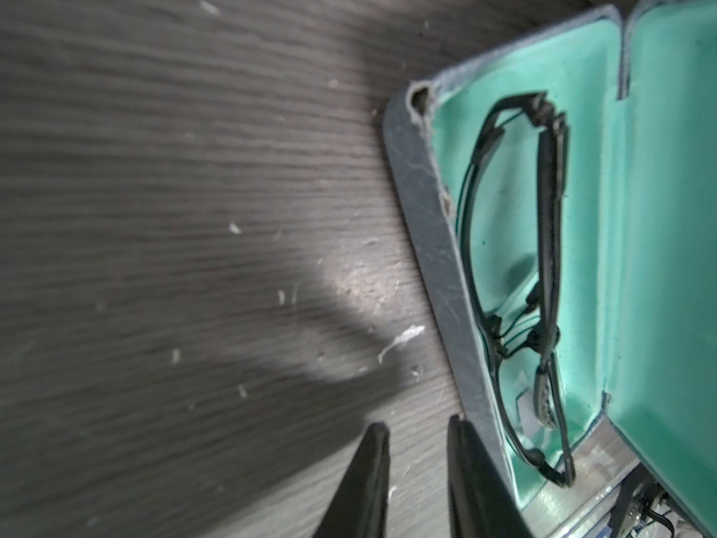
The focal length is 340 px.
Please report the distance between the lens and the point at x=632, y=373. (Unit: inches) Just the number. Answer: 5
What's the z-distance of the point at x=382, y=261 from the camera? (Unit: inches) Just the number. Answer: 3
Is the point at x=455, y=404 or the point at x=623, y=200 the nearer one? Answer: point at x=623, y=200
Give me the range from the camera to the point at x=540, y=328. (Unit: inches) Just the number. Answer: 4
